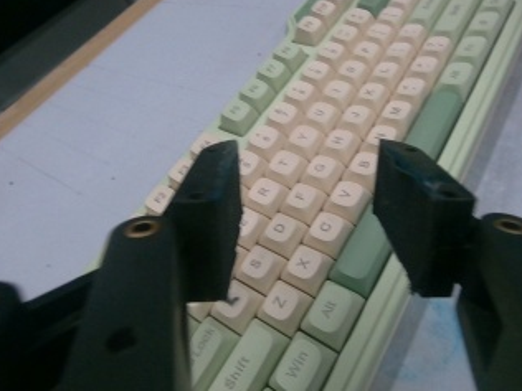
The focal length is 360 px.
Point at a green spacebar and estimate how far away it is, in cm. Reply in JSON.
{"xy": [355, 271], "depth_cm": 14.4}
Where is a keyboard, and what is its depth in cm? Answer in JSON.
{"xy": [387, 66], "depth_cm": 20.7}
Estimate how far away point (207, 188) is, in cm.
8.2
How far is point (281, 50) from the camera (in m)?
0.230
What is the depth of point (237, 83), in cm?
29.0
